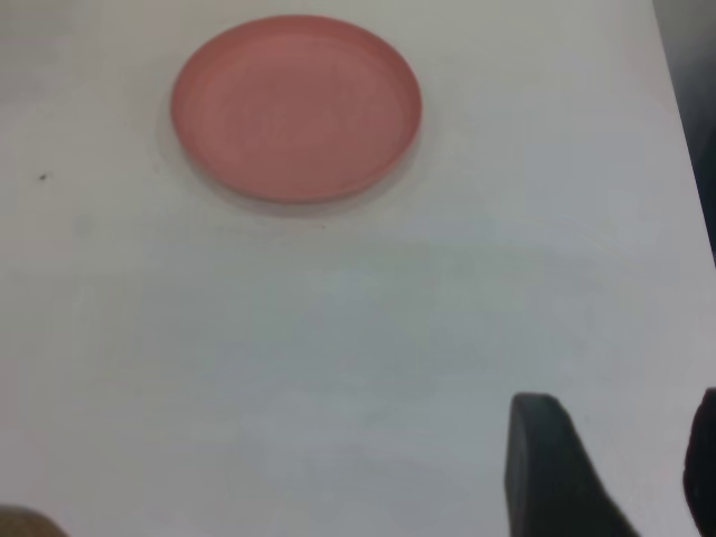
The spot at pixel (159, 242) sits 0.510 meters from the camera.
Measured from the camera, the spot at pixel (358, 53) is 0.612 meters away.
The spot at pixel (340, 486) is at a depth of 0.422 meters.
Taking depth into account, the spot at pixel (537, 102) and the spot at pixel (539, 339) are 0.231 meters apart.
Looking through the camera, the spot at pixel (539, 339) is about 0.478 meters away.
The depth at the spot at pixel (280, 278) is 0.498 meters.
Relative to the camera, the spot at pixel (139, 167) sits at a depth of 0.545 meters.
